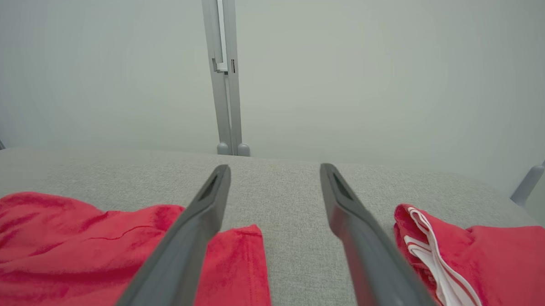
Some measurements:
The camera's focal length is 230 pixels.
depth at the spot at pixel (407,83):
60.2 cm
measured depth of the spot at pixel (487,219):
31.2 cm
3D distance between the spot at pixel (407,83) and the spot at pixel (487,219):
40.6 cm
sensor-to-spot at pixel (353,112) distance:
65.6 cm
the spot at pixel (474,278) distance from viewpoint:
19.7 cm
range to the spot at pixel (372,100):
63.4 cm
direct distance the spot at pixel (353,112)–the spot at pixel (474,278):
51.6 cm
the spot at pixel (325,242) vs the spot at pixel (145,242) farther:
the spot at pixel (325,242)
